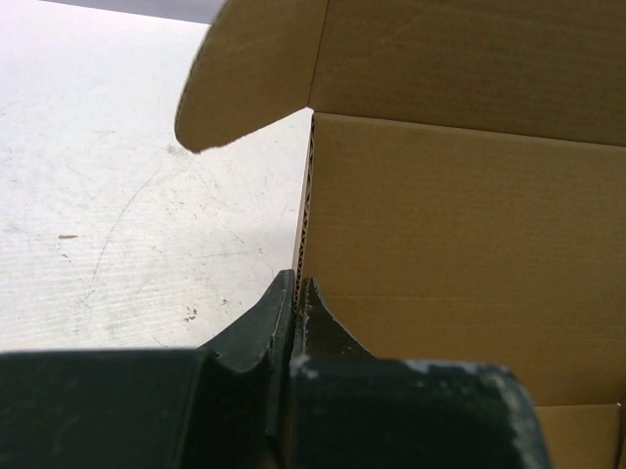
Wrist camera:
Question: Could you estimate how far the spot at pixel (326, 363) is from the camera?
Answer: 0.033m

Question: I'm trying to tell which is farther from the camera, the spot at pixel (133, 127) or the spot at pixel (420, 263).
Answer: The spot at pixel (133, 127)

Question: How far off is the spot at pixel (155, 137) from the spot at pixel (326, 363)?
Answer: 0.389m

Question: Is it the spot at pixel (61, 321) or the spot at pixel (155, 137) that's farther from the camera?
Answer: The spot at pixel (155, 137)

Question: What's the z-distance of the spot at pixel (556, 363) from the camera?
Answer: 0.241m

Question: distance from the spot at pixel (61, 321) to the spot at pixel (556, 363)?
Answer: 0.320m

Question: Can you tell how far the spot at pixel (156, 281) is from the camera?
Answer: 0.286m

